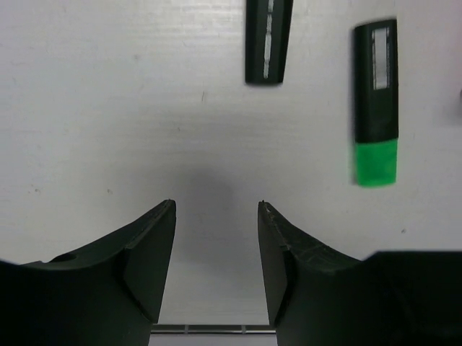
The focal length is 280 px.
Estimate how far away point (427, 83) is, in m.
0.184
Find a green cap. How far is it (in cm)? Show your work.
Pixel: (376, 163)
Edges: (356, 163), (396, 163)
Size in pixels = 396 - 356 = 40 px
True size ≈ 2.6 cm
Distance from the camera = focal length * true size / size in pixels = 280 * 2.6 / 40 = 18.2 cm
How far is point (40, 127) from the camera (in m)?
0.192
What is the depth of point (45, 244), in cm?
22.6
